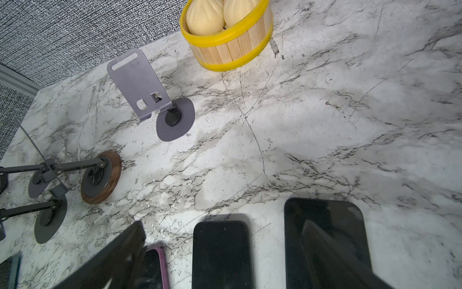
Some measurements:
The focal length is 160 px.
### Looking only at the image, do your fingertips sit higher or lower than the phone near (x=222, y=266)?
The fingertips are higher in the image.

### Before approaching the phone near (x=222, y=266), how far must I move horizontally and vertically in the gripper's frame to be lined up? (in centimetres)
It's 0.4 cm left and 11.4 cm down in the gripper's frame.

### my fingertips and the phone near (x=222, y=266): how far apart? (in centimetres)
Estimated at 12.2 cm.

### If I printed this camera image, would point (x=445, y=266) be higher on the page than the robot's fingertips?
No.

